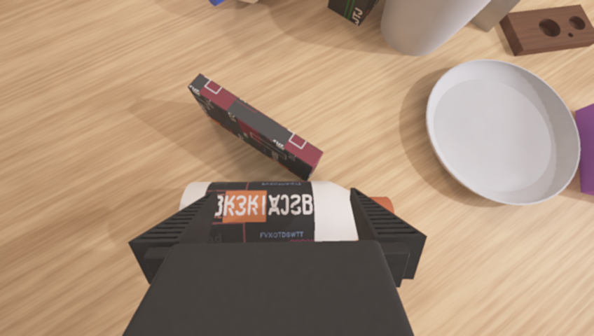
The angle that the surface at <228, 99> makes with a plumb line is 90°.
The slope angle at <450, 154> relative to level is 0°.
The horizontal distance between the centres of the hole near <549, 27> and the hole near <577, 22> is 4cm.
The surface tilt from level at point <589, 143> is 90°.
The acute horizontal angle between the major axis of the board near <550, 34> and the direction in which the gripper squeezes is 9°.
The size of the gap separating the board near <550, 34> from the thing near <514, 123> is 3cm.
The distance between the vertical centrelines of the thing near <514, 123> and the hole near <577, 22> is 18cm.
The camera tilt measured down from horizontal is 75°.
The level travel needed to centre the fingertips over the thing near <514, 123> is 22cm.
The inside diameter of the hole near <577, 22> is 2cm.
